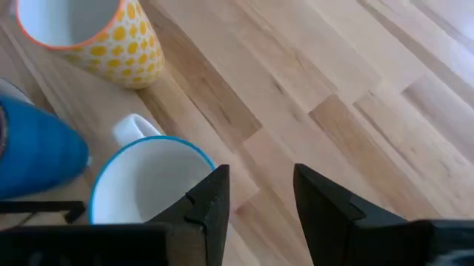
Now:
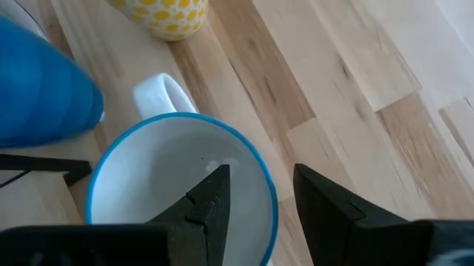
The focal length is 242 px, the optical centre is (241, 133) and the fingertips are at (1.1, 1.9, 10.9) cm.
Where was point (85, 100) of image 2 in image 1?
[73, 148]
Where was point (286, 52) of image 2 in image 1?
[231, 82]
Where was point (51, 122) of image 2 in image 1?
[48, 169]
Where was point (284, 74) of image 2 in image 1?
[232, 98]
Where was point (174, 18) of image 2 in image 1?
[136, 72]
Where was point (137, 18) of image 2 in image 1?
[107, 77]
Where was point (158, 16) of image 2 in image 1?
[123, 73]
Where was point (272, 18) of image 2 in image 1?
[217, 58]
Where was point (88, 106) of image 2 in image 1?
[76, 153]
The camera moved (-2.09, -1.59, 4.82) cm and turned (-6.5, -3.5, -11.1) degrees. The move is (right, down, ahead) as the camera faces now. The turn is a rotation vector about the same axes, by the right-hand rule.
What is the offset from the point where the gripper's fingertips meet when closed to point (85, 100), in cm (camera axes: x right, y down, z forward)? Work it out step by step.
In image 1: (73, 148)
Lens distortion: small, but the parallax is too slight for a reliable depth
Depth ≈ 19.2 cm
Right of the camera = (x - centre x) × depth / focal length = (85 - 241) × 19.2 / 242 = -12.4 cm
Down from the camera = (y - centre y) × depth / focal length = (100 - 133) × 19.2 / 242 = -2.6 cm
From the fingertips = (right, down, depth) - fingertips = (-12.4, -2.6, 19.2) - (1.1, 1.9, 10.9) = (-13.5, -4.5, 8.3) cm
If I closed now, would that point be between the fingertips? no
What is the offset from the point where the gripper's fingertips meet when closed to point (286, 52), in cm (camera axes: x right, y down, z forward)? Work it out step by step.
In image 1: (231, 82)
Lens distortion: small
Corrected for the turn = (231, 82) rotated by (6.5, 3.5, 11.1) degrees = (259, 53)
Parallax in x = 259 - 286 = -27 px
Pixels from centre = 259 - 241 = 18 px
Depth = (focal length × move right - pixels from centre × move ahead) / parallax = (242 × (-2.09) - 18 × 4.82) / (-27) = (-505.78 - 86.76) / (-27) = -592.54 / (-27) = 21.9 cm
Right of the camera = (x - centre x) × depth / focal length = (286 - 241) × 21.9 / 242 = 4.1 cm
Down from the camera = (y - centre y) × depth / focal length = (52 - 133) × 21.9 / 242 = -7.3 cm
From the fingertips = (right, down, depth) - fingertips = (4.1, -7.3, 21.9) - (1.1, 1.9, 10.9) = (3.0, -9.2, 11.0) cm
If I closed now, would that point be between the fingertips? no
